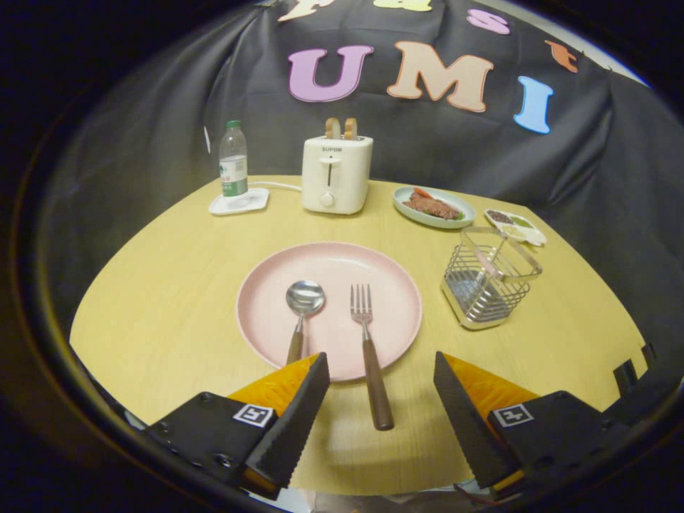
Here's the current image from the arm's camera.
Q: dist the surface at x=421, y=431 to the surface at x=248, y=410?
A: 16.0 centimeters.
Q: How far is the surface at x=508, y=166 from me, looking through this camera?
A: 64.2 centimeters.
Q: Does the camera see the surface at x=224, y=331 from a shorter distance than the surface at x=421, y=431?
A: No.
Q: Which one is farther, camera-wise: the surface at x=345, y=314 or the surface at x=248, y=410?
A: The surface at x=345, y=314.
Q: When you look at this picture and think about how far things are from the camera, which would you say is nearer, the surface at x=432, y=292 or the surface at x=427, y=434?
A: The surface at x=427, y=434.
